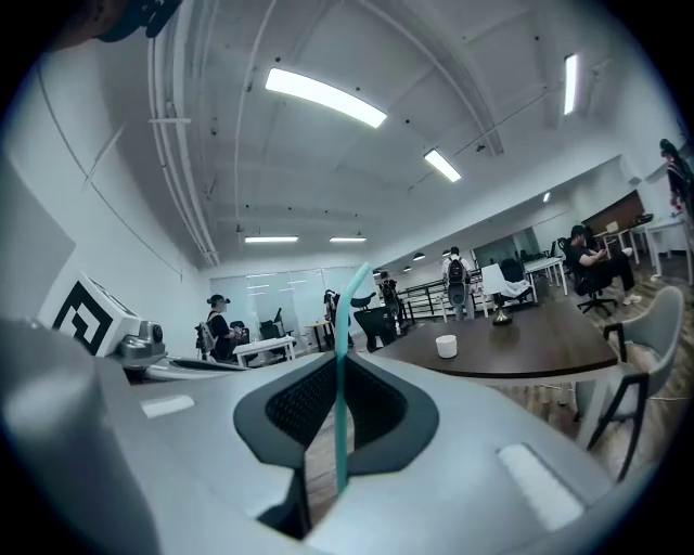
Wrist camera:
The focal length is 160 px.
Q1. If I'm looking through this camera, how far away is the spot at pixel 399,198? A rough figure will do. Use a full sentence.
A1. The depth at the spot at pixel 399,198 is 4.3 m.

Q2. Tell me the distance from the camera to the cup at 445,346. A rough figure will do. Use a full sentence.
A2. The distance between the lens and the cup at 445,346 is 0.7 m.

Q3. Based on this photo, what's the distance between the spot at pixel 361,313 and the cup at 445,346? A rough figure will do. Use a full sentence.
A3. The distance separating the spot at pixel 361,313 and the cup at 445,346 is roughly 1.4 m.

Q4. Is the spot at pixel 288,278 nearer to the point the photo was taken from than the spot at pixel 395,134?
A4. nope

